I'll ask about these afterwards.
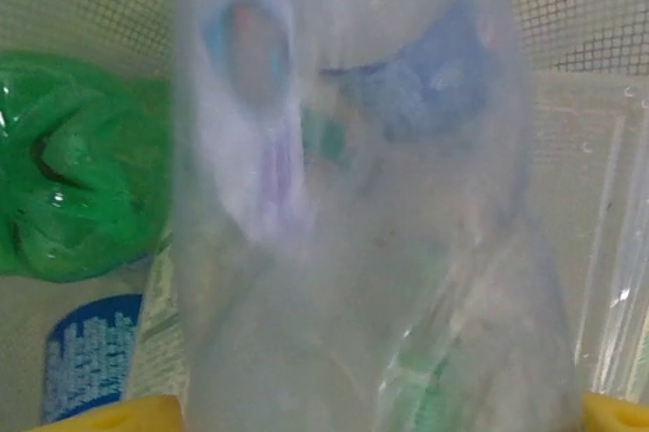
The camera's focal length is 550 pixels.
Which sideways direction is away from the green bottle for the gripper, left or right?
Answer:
right
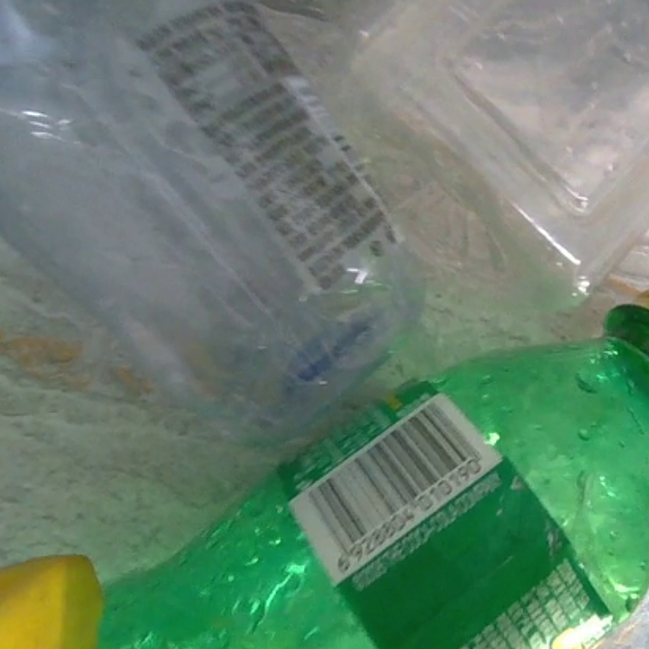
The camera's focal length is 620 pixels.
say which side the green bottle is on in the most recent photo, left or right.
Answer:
right
